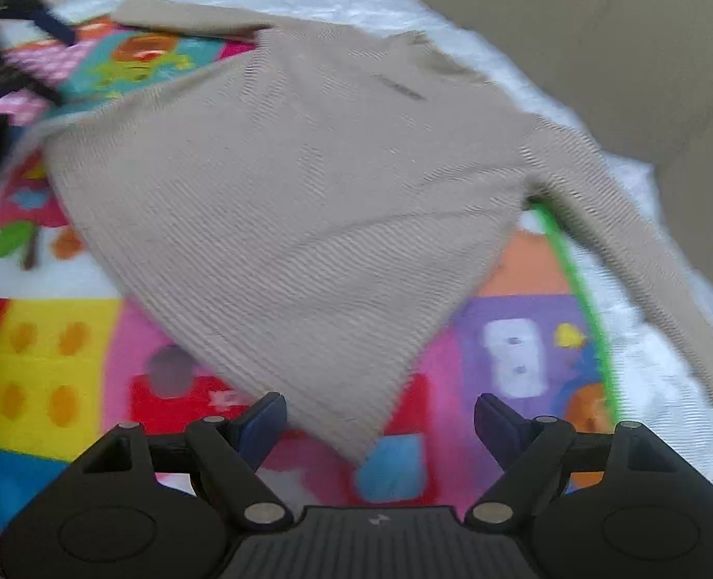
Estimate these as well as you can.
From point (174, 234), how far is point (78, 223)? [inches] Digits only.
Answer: 3.0
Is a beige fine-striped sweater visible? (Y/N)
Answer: Y
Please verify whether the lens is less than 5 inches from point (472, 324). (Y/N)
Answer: N
